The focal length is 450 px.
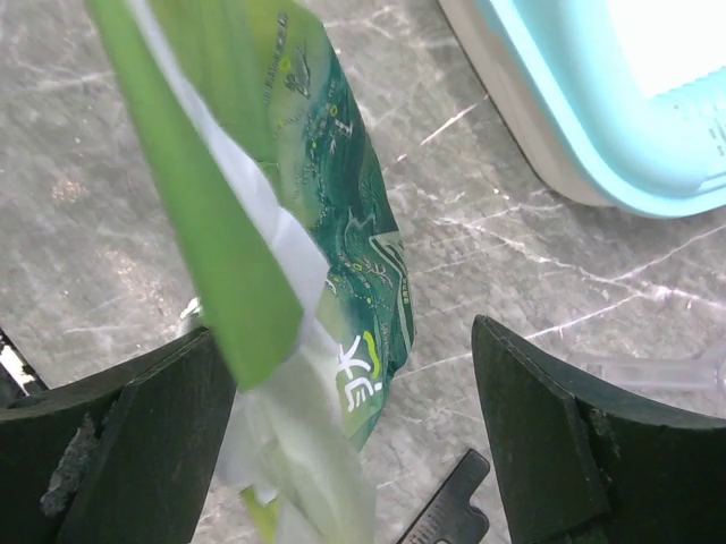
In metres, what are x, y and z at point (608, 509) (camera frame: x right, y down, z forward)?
(0.035, 0.035, 0.065)

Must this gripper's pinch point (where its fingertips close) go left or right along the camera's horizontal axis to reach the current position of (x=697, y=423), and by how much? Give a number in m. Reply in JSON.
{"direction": "right", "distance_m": 0.052}

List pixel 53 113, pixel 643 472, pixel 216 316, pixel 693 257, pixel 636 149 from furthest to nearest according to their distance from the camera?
1. pixel 693 257
2. pixel 53 113
3. pixel 636 149
4. pixel 216 316
5. pixel 643 472

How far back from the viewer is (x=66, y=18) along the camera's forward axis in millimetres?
330

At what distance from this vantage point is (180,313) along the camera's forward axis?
32.8 centimetres

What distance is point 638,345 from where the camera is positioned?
1.265 ft

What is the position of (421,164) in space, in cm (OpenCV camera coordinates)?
(4.1, -8.6, 36.6)

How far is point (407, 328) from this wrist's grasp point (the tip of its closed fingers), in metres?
0.154

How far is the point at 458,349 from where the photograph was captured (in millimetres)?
359

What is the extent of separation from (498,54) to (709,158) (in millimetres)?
153

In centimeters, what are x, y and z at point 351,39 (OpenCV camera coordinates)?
(-1.7, -19.0, 36.5)

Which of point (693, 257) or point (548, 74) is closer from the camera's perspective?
point (548, 74)

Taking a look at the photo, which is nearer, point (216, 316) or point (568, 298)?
point (216, 316)

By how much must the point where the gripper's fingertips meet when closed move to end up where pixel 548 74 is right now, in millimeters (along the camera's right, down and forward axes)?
(119, -144, 135)

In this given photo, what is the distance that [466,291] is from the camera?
1.194 feet

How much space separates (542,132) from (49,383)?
0.393 meters

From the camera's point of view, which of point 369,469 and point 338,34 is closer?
point 369,469

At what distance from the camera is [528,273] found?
1.227 ft

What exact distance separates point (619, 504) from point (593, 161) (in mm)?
270

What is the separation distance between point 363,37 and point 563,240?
0.240 metres

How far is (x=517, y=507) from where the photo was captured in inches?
3.98

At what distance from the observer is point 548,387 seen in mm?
86

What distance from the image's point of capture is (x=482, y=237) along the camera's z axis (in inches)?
14.57

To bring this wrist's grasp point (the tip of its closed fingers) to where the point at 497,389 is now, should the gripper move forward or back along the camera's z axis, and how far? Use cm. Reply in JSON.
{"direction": "back", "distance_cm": 3.3}

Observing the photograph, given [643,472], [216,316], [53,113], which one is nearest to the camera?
[643,472]
